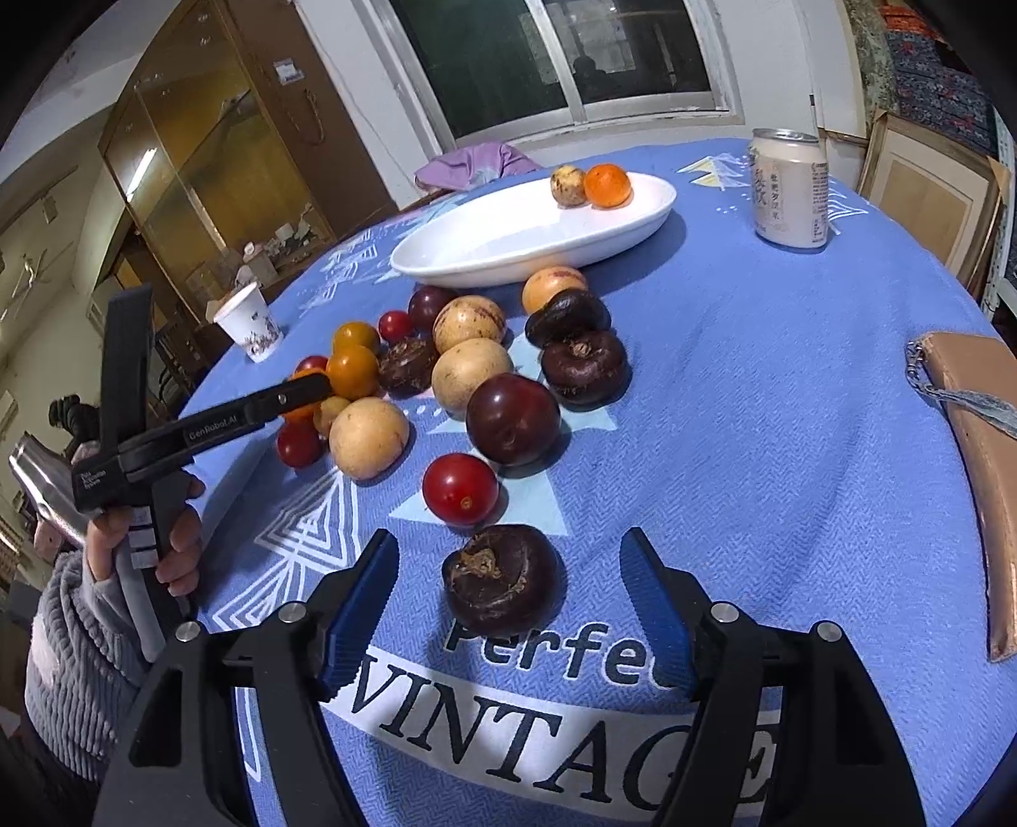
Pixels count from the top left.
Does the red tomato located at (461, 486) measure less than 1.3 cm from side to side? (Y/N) N
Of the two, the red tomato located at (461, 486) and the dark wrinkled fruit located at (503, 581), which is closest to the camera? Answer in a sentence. When the red tomato located at (461, 486) and the dark wrinkled fruit located at (503, 581) are compared by distance to the camera, the closer is the dark wrinkled fruit.
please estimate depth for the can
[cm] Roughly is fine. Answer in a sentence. The camera's distance to the can comes out to 16 cm.
